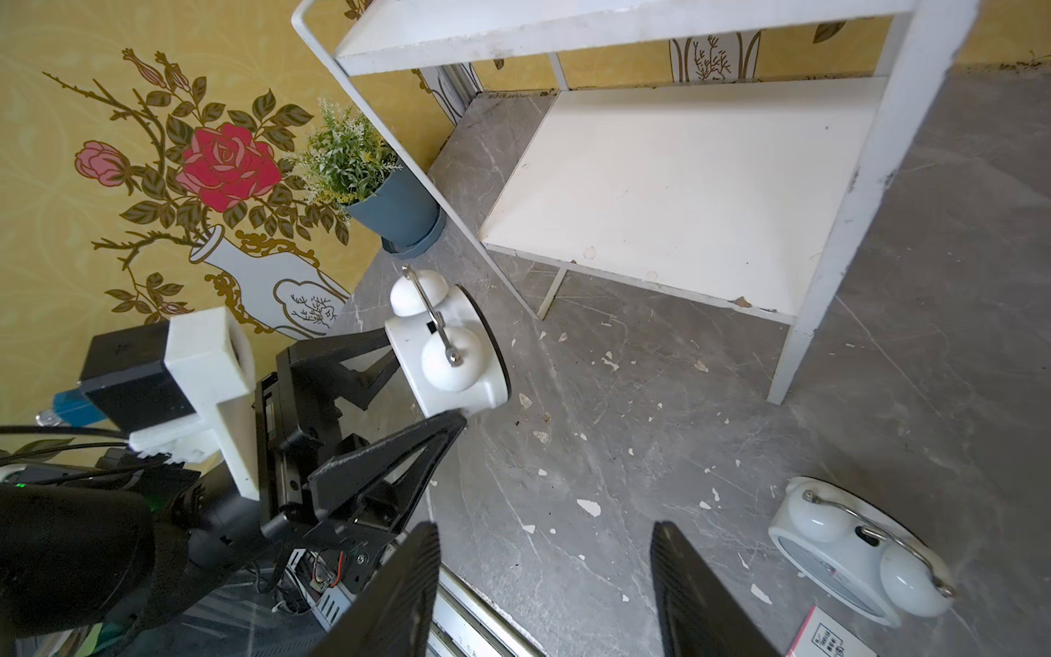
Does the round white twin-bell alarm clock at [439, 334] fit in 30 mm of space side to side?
no
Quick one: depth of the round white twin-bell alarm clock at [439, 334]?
roughly 20.3 cm
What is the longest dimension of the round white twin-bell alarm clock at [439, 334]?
roughly 9.2 cm
